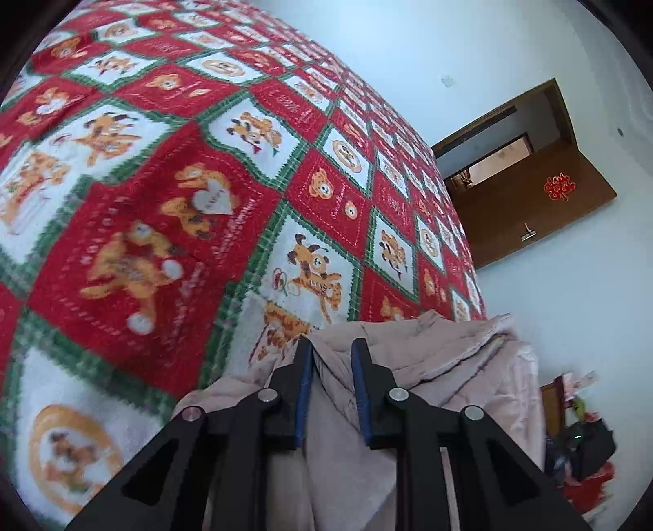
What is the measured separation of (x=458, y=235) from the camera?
59.0 centimetres

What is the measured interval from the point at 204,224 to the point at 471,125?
2291 mm

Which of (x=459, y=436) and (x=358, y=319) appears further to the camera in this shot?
(x=358, y=319)

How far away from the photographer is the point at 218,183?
14.0 cm

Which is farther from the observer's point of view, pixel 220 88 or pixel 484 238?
pixel 484 238

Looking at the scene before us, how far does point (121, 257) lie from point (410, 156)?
66.5cm

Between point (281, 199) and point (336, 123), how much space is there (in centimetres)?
22.8

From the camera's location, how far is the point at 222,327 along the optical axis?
0.366ft

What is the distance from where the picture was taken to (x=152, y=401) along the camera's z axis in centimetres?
7.6

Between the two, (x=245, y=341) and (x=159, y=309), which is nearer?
(x=159, y=309)

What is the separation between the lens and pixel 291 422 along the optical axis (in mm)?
67

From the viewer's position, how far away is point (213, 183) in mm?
138

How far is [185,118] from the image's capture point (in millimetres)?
136

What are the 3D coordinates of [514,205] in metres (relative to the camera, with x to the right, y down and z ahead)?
(1.703, -0.704, 1.765)

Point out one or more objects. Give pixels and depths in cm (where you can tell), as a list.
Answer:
- brown wooden door [567,204]
- red paper ornament [557,186]
- bedspread [155,213]: 10.4 cm

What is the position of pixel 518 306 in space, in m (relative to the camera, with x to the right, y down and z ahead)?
(1.481, 0.194, 1.555)

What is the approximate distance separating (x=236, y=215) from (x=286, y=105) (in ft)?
0.646

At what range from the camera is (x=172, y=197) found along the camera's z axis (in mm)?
114
